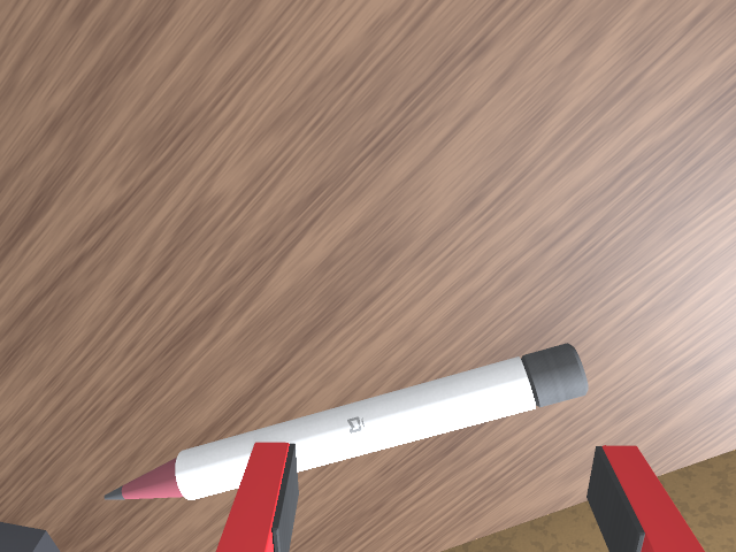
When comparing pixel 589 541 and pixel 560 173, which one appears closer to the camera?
pixel 560 173

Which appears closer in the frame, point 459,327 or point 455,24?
point 455,24

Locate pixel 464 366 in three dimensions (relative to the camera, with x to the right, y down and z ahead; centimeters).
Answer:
(2.6, 2.4, 16.2)

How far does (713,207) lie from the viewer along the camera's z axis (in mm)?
143

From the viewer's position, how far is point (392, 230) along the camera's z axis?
146 millimetres

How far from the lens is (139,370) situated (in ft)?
0.534

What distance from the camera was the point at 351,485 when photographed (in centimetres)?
17.8

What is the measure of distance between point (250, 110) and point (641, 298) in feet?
0.351

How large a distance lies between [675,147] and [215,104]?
0.105 metres

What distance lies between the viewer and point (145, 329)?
0.158 m

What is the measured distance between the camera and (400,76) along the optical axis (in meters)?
0.132

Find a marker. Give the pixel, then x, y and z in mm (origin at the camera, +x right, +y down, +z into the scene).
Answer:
(375, 423), at (2, 38, 154)

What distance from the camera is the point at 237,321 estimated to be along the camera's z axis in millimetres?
157

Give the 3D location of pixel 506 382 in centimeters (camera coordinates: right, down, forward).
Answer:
(3.5, 2.7, 15.0)

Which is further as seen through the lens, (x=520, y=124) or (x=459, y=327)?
(x=459, y=327)

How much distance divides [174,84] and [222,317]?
0.192 feet

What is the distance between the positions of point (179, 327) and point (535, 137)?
0.330 ft

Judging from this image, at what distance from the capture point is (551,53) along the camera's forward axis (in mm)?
130
